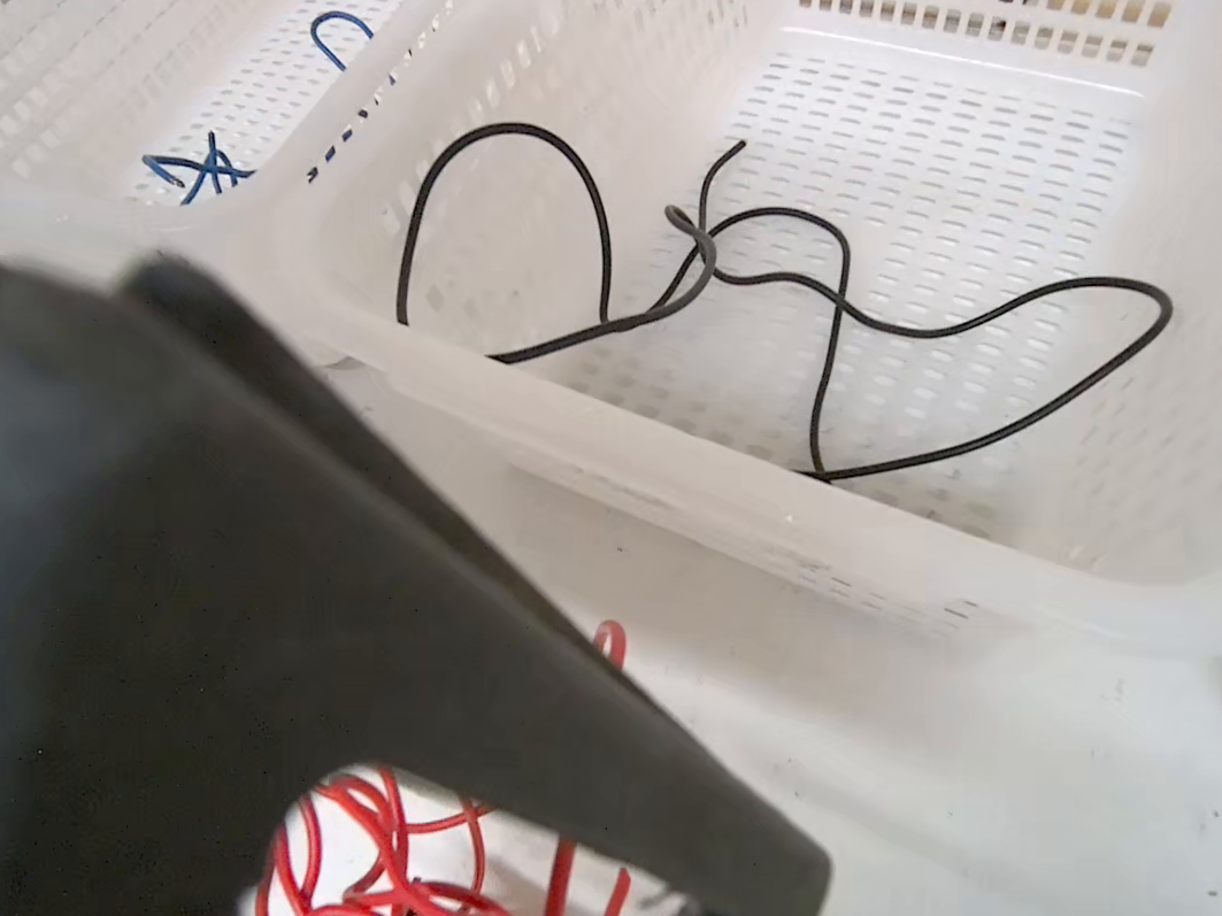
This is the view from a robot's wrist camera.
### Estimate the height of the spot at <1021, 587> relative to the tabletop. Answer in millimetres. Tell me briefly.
The spot at <1021, 587> is 103mm above the tabletop.

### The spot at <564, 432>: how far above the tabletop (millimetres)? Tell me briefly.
The spot at <564, 432> is 101mm above the tabletop.

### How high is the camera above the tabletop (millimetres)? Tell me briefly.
The camera is 246mm above the tabletop.

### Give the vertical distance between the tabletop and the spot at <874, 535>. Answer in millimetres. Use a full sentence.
Relative to the tabletop, the height of the spot at <874, 535> is 102mm.

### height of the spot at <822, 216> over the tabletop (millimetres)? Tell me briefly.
The spot at <822, 216> is 0mm above the tabletop.

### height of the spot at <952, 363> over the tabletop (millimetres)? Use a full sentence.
Measured up from the tabletop, the spot at <952, 363> is at 0mm.

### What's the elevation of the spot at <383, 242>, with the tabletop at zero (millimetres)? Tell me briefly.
The spot at <383, 242> is 86mm above the tabletop.

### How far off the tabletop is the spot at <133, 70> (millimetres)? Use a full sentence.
Measured up from the tabletop, the spot at <133, 70> is at 26mm.

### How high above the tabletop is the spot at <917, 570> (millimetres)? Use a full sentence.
Relative to the tabletop, the height of the spot at <917, 570> is 102mm.

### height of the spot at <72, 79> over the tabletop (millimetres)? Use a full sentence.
Relative to the tabletop, the height of the spot at <72, 79> is 40mm.

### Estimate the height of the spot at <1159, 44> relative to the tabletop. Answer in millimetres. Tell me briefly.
The spot at <1159, 44> is 21mm above the tabletop.

